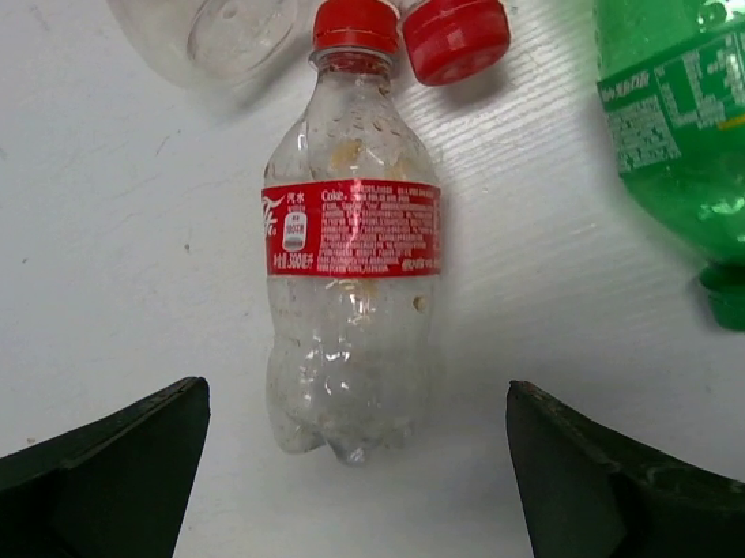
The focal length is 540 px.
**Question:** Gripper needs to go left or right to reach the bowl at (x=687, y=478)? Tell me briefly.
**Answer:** No bowl in view, so I can't say.

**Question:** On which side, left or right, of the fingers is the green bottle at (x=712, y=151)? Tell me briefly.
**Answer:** Right, judging by the image.

